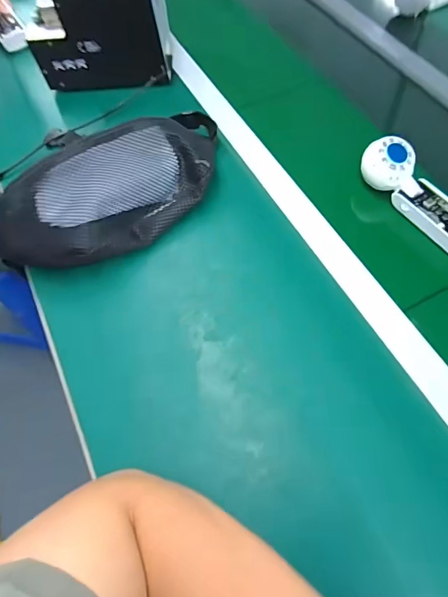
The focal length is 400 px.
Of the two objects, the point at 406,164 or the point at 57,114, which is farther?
the point at 57,114

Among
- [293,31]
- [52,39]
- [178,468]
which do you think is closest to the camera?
[178,468]

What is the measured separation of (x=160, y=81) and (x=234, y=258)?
331mm

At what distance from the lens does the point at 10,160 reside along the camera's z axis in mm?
553

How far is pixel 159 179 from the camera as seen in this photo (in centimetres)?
47.2

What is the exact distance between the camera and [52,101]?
0.611 meters

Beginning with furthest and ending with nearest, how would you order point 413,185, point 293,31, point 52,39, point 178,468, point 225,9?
point 225,9
point 293,31
point 52,39
point 413,185
point 178,468

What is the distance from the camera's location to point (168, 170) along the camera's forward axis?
18.70 inches

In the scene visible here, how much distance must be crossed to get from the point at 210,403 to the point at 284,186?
0.931ft

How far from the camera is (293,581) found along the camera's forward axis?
0.900 ft

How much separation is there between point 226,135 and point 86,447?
41.7 cm

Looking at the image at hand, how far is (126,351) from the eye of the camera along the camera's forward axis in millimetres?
411

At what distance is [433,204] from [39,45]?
1.853 feet

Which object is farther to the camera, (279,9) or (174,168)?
(279,9)

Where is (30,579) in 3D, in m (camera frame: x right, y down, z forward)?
(-0.087, 0.129, 0.196)

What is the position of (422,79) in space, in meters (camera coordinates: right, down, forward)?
(0.324, -0.358, 0.606)

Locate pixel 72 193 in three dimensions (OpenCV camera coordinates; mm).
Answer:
(-158, -112, 435)

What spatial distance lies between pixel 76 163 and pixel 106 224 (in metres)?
0.072

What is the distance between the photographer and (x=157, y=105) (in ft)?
1.949

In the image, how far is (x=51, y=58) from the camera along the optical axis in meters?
0.575

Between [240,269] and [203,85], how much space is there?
342 millimetres

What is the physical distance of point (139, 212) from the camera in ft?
1.517

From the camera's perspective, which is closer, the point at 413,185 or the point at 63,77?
the point at 413,185
